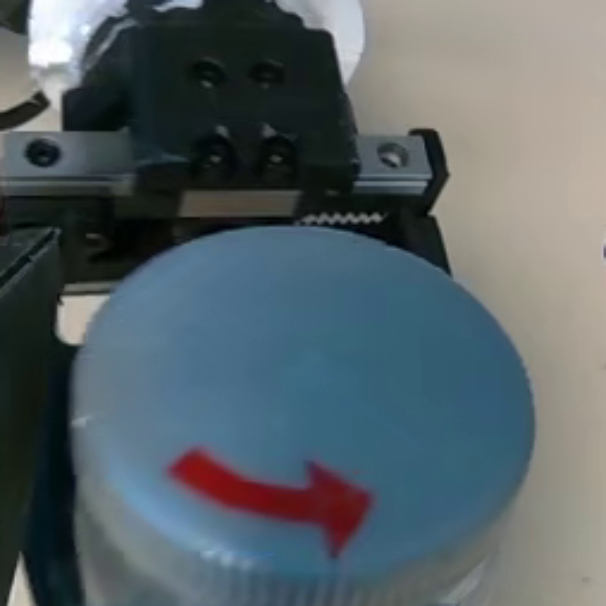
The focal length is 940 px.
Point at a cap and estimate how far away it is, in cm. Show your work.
Position in the image: (301, 399)
Endpoints: (70, 402), (529, 466)
Apparent size = √((529 − 70)² + (466 − 402)²) = 463 px
Real size ≈ 4.9 cm
Depth = focal length × real size ÷ apparent size = 940 × 4.9 ÷ 463 = 9.9 cm
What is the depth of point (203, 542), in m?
0.090
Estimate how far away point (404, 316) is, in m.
0.110
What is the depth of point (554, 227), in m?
0.347
